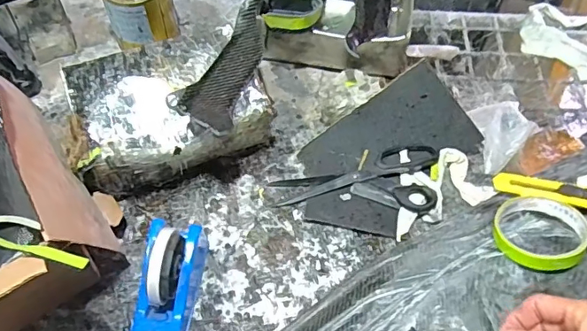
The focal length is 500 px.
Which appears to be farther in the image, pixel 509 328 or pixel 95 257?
pixel 95 257

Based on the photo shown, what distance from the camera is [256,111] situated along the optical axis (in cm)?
63.5

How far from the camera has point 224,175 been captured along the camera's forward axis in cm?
69.9

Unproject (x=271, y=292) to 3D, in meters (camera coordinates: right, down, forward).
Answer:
(-0.028, 0.158, 0.622)

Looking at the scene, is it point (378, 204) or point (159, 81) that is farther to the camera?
point (378, 204)

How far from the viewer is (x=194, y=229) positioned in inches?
22.27

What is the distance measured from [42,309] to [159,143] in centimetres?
23.9

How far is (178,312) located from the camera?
0.550m

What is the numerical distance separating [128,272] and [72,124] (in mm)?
198

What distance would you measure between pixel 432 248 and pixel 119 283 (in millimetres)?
374

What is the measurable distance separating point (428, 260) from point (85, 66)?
1.574 ft

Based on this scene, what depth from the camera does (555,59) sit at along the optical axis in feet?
2.782

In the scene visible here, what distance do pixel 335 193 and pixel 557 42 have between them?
1.560 ft

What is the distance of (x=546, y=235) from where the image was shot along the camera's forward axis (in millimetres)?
522

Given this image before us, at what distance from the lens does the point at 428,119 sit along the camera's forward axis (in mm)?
725

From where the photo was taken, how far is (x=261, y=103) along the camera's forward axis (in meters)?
0.636

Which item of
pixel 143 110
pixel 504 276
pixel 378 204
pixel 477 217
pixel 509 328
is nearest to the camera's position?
pixel 509 328

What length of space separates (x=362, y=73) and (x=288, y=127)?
0.139 metres

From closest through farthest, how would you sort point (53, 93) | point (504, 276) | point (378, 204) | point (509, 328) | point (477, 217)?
point (509, 328) → point (504, 276) → point (477, 217) → point (378, 204) → point (53, 93)

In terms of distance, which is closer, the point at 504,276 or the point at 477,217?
the point at 504,276

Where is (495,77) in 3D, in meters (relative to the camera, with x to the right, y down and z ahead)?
(0.335, -0.147, 0.858)

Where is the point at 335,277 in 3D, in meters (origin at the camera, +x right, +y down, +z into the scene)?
(0.053, 0.142, 0.639)

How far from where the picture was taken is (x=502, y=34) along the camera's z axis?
873 millimetres
